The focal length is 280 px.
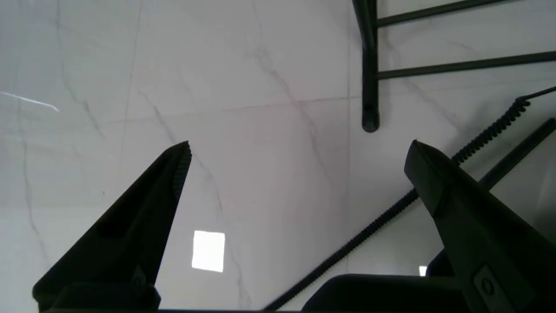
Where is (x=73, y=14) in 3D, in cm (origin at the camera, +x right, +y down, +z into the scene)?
(-89.7, -64.3, 123.6)

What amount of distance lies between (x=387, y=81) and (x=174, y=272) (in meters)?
0.780

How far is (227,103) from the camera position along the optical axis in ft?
2.764

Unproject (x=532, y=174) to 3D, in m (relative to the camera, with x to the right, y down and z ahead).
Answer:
(0.508, 0.031, 0.550)

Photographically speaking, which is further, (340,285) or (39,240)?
(39,240)

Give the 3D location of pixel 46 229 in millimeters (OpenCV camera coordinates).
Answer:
(-854, 262, 1041)

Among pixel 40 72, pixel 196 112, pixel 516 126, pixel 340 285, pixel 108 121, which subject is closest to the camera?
pixel 340 285

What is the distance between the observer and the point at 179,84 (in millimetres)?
924

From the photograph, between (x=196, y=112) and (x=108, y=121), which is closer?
(x=196, y=112)

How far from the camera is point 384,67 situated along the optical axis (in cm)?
68.8

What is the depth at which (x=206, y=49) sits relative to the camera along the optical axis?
0.910 m

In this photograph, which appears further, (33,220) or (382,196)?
(33,220)

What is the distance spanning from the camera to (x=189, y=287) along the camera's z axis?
31.19 inches

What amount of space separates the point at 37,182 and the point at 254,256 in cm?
96.7

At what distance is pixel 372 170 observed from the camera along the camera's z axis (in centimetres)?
66.2

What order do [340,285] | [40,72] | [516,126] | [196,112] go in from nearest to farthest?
[340,285]
[516,126]
[196,112]
[40,72]

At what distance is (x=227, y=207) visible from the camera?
787 millimetres

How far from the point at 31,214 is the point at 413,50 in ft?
4.669

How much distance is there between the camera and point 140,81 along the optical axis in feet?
3.261

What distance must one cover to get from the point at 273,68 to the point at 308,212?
0.415 meters

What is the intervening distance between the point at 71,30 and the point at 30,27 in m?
0.318

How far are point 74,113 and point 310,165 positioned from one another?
0.972m

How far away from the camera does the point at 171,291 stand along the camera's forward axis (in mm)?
810
